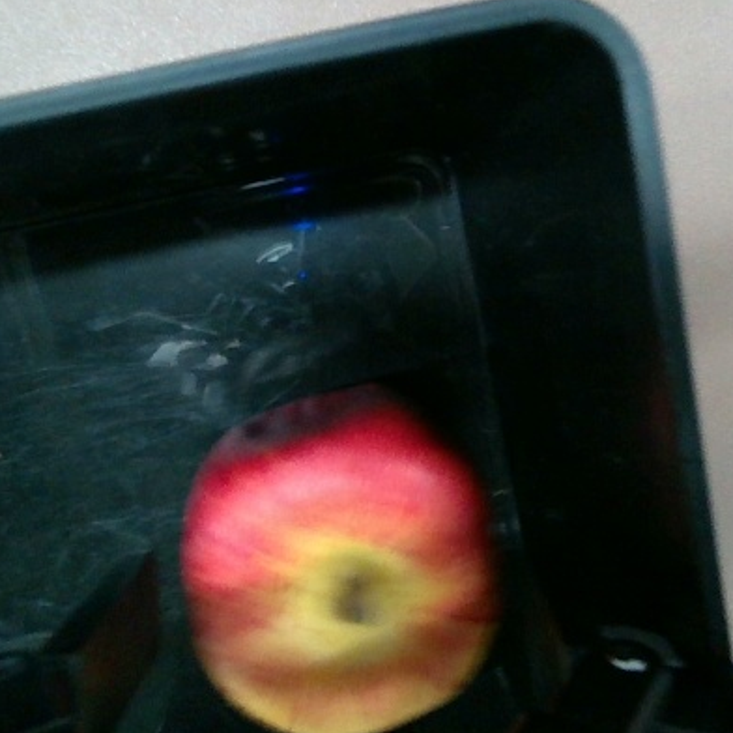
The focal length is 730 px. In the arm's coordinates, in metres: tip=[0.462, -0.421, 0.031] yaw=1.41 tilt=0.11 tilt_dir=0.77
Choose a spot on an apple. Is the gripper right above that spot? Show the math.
Apple: at (339, 561)
Going straight down, the gripper lands at: (343, 573)
Gap right in the image ≈ -0.001 m
Gap up in the image ≈ 0.021 m
Image right, in the arm's axes = (cos(yaw), sin(yaw)) = (cos(1.41), sin(1.41)) = (0.160, 0.987)
Image up, in the arm's axes = (-sin(yaw), cos(yaw)) = (-0.987, 0.160)
Move = gap right × image right + gap up × image up = -0.001 × (0.160, 0.987) + 0.021 × (-0.987, 0.160) = (-0.021, 0.002) m
New position = tip + move = (0.462, -0.421) + (-0.021, 0.002) = (0.441, -0.419) m
Distance to move = √((-0.021)² + 0.002²) = 0.021 m
Lined up (within 0.02 m)? 0.021 ≥ 0.02, so no
